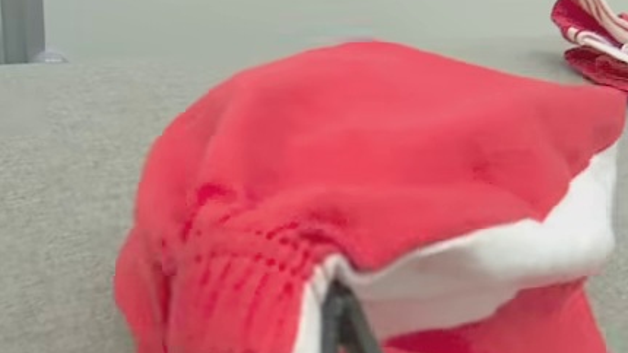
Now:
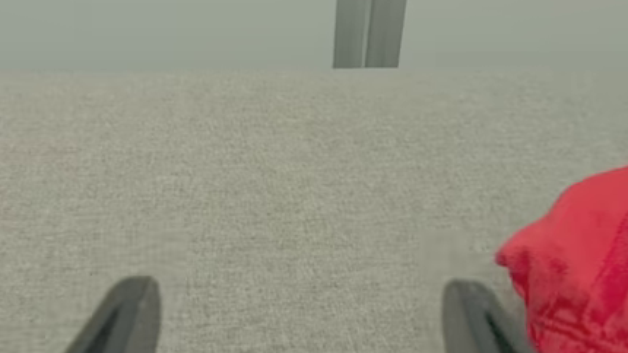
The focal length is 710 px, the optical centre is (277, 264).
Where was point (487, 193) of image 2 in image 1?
[83, 282]
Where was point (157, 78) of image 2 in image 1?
out of view
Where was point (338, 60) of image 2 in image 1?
out of view
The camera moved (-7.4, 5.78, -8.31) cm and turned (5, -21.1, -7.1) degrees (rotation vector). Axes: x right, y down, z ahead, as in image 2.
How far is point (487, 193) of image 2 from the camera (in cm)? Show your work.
Same point in image 1: (83, 282)
Lens distortion: small
Corrected for the turn = (83, 282) rotated by (-5, 21.1, 7.1) degrees = (344, 336)
Disparity in x = 344 - 487 = -143 px
Pixels from centre = 344 - 277 = 67 px
Depth = (focal length * move right - pixels from centre * move ahead) / disparity = (710 * (-7.4) - 67 * (-8.31)) / (-143) = (-5254 - (-556.77)) / (-143) = -4697.23 / (-143) = 32.8 cm
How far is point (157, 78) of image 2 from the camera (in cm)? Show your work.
Same point in image 1: out of view, so can't triangulate
Depth by eye: about 45.2 cm
